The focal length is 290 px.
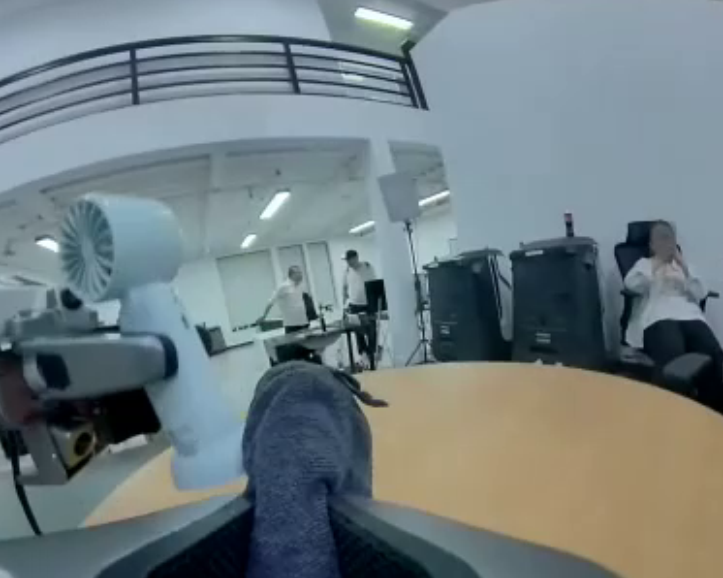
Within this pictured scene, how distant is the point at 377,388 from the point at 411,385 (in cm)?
7.9

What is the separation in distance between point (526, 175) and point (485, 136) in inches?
22.54

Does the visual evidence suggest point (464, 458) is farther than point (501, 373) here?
No

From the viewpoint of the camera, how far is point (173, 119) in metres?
1.885

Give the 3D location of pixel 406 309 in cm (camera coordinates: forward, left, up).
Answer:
(287.7, -43.3, -18.9)

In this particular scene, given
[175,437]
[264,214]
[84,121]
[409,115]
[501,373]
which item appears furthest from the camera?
[264,214]

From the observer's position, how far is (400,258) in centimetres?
289.5

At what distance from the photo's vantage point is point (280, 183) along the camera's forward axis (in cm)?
385.0

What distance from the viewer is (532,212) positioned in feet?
8.038

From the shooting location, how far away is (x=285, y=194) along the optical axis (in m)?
3.651

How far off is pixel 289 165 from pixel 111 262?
372.2cm

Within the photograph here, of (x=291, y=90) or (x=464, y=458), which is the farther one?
(x=291, y=90)

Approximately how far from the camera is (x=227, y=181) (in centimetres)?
330.1

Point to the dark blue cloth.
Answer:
(297, 485)

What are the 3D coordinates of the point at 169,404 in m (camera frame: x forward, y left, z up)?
(0.119, 0.097, -0.056)

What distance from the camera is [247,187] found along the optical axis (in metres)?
3.610

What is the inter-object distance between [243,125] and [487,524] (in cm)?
270.5

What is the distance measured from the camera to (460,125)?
2.926 metres
